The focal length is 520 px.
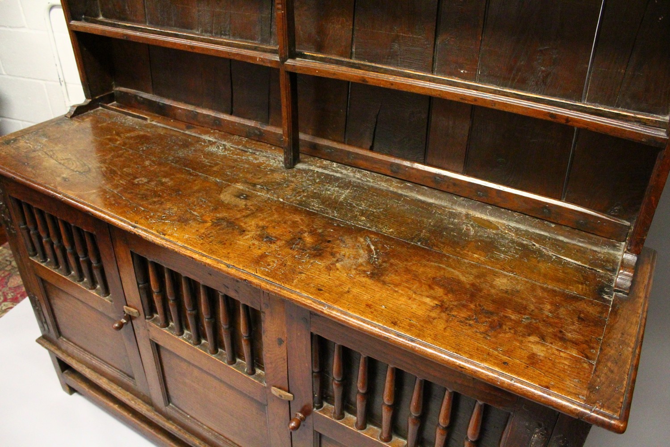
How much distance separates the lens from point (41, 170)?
4.57 feet

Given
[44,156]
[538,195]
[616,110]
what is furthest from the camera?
[44,156]

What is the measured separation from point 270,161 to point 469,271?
0.66 meters

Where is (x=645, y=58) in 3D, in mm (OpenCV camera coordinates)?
(571, -304, 964)

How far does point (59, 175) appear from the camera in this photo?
137 centimetres

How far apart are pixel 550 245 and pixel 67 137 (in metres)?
1.37

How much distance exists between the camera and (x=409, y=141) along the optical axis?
131 centimetres

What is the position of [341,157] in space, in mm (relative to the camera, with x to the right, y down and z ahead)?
(16, -180, 1420)

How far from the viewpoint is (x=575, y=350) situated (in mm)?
853

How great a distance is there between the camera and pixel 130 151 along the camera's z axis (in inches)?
58.9

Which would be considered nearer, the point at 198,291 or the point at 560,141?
the point at 560,141

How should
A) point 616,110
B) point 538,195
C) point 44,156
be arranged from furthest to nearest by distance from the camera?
1. point 44,156
2. point 538,195
3. point 616,110

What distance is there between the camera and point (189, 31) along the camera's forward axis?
59.9 inches

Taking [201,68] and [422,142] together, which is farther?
[201,68]

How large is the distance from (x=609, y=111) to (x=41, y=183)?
1310 mm

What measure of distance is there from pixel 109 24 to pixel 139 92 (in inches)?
9.0

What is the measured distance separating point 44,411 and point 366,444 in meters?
1.33

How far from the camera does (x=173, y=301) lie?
134 cm

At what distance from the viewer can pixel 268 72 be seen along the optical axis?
1450 millimetres

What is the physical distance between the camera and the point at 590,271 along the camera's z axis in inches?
40.3

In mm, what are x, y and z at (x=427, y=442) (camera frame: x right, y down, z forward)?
(197, 466, 1117)

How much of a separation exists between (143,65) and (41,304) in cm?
87
